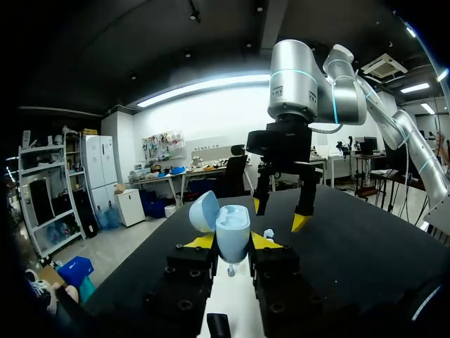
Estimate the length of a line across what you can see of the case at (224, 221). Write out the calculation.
True size ≈ 5.2 cm
Edge pixels: (201, 196), (247, 246)
Size in the image = √((247 − 201)² + (246 − 196)²) = 68 px
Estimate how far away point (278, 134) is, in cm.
20.2
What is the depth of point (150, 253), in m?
0.277
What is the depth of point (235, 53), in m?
2.277
